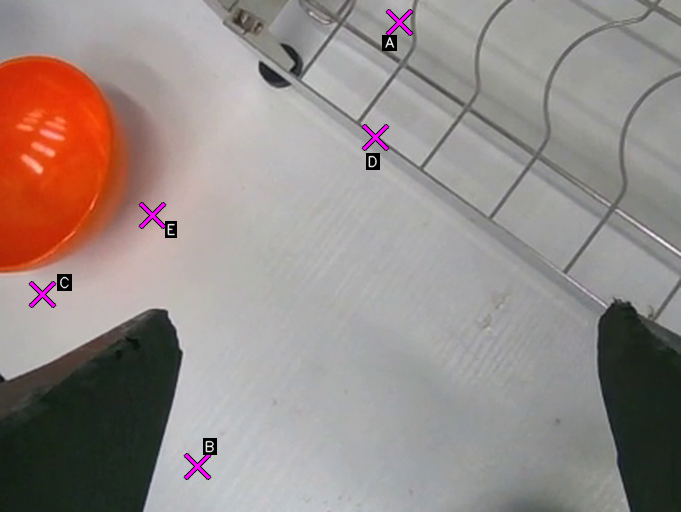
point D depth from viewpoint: 368 millimeters.
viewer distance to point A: 379 millimeters.
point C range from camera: 413 millimeters.
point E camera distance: 402 millimeters.
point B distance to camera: 366 millimeters.
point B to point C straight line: 136 millimeters.
